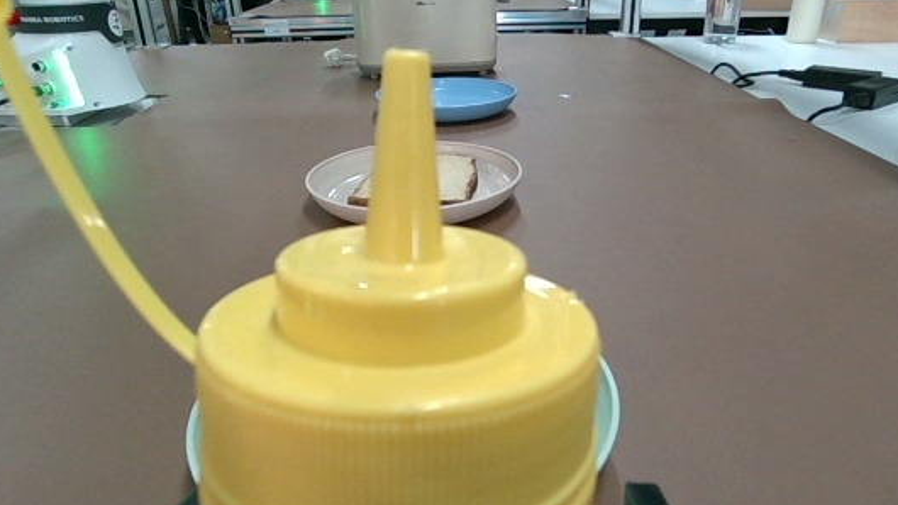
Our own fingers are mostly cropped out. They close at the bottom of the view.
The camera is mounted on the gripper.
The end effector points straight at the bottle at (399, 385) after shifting 0.002 m to the left and 0.049 m up.
